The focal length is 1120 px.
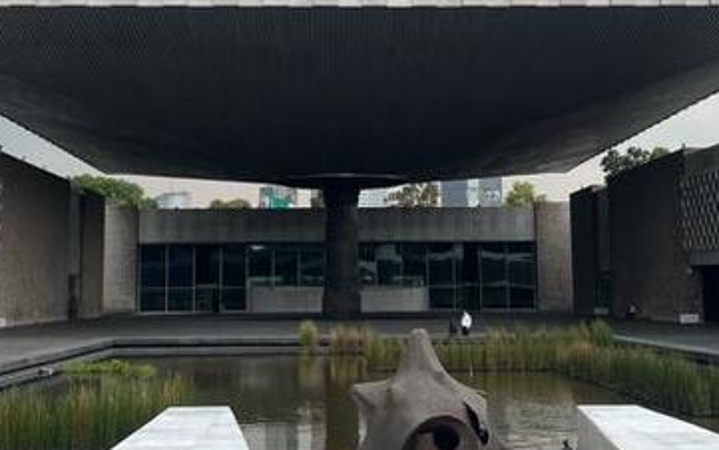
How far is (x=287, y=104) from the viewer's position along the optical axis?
2618cm

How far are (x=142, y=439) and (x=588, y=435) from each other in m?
3.11

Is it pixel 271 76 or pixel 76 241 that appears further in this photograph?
pixel 76 241

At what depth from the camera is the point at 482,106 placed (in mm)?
26548

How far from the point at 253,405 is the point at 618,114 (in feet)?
59.2

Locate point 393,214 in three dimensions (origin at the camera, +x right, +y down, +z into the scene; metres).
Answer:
(1.35, -0.46, 44.91)

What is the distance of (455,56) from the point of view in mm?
21342

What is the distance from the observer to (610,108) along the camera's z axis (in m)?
27.3

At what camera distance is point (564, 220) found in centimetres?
4533

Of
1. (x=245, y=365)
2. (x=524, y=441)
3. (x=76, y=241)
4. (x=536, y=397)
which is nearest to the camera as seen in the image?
(x=524, y=441)

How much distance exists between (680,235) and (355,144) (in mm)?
9506

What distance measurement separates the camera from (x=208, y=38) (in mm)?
19873

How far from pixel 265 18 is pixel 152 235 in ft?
91.7

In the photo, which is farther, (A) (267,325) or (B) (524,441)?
(A) (267,325)

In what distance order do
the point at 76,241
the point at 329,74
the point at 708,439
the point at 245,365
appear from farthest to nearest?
1. the point at 76,241
2. the point at 329,74
3. the point at 245,365
4. the point at 708,439

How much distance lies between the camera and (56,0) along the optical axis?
17637 millimetres

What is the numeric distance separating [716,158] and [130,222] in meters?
24.9

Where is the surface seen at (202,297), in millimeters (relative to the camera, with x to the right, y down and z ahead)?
(-6371, 2913, 45787)

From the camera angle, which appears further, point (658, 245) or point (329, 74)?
point (658, 245)

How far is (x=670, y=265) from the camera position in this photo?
32152mm

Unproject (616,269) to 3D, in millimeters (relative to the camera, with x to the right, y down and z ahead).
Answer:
(8530, 1463, 37534)

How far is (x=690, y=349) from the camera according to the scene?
18697 mm

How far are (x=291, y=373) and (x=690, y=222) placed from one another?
1748 centimetres
